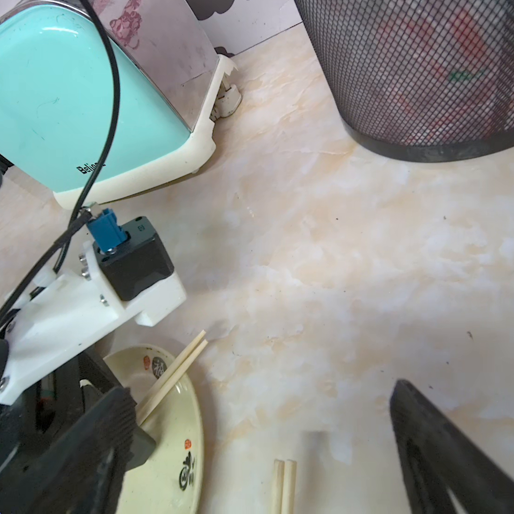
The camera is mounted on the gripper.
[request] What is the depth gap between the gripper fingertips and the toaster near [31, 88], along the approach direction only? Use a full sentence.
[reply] Looking down the gripper's axis, the fingertips are behind the toaster near [31, 88] by 24.9 cm.
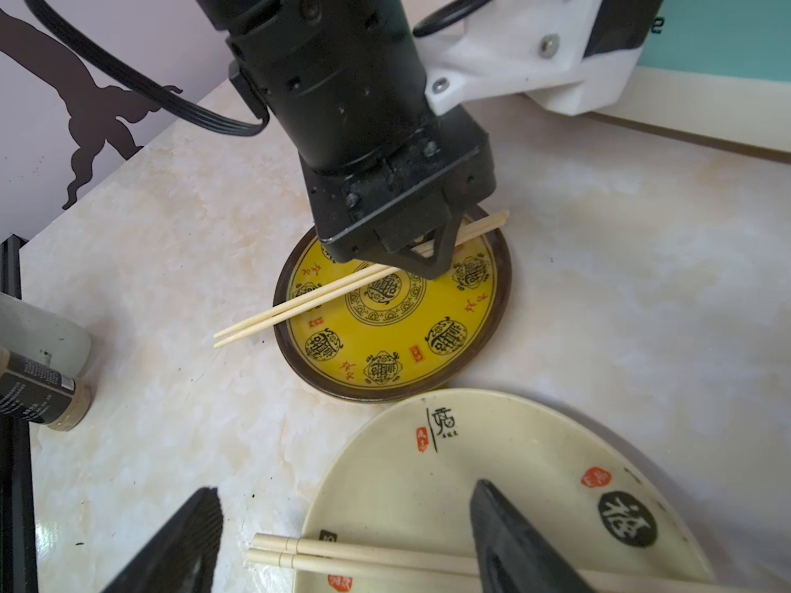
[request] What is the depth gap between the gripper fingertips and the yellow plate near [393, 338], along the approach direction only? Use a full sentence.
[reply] Looking down the gripper's axis, the fingertips are behind the yellow plate near [393, 338] by 12.0 cm.
